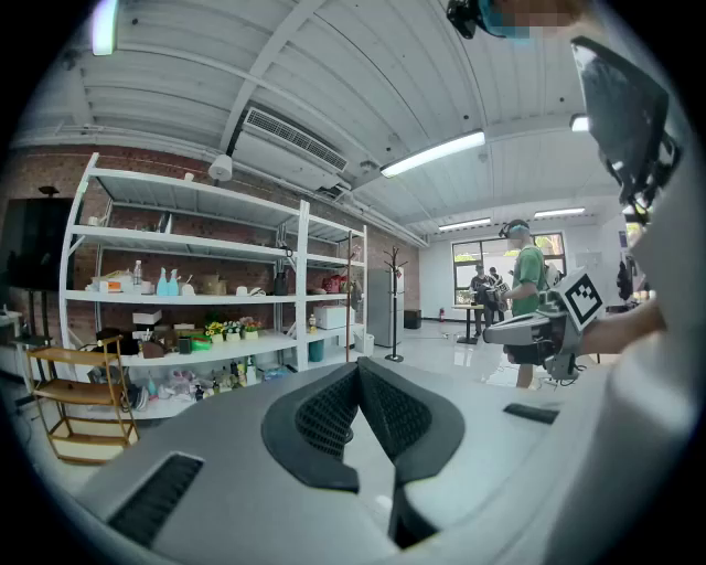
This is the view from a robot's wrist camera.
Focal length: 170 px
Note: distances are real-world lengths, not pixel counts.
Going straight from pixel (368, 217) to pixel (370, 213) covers 0.3 ft.
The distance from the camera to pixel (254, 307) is 5.8 ft.
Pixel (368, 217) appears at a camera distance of 10.1 ft.
